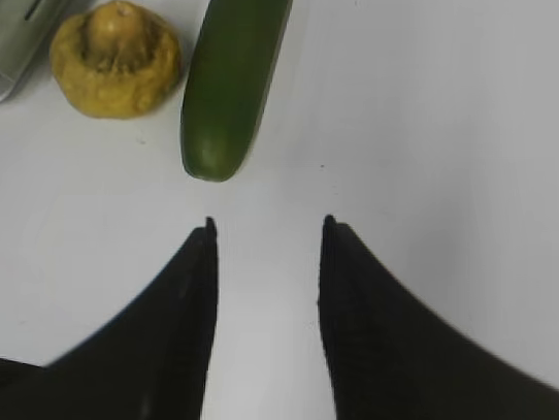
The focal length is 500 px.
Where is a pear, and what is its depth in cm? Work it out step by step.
Pixel: (117, 60)
Edges: (58, 86), (178, 37)
Size in pixels = √((178 − 58)² + (86 − 37)²) = 130 px
True size ≈ 7.3 cm
Distance from the camera = focal length × true size ÷ size in pixels = 500 × 7.3 ÷ 130 = 28.1 cm
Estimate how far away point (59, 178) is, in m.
0.322
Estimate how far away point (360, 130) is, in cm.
32.7
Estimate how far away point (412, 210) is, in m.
0.314
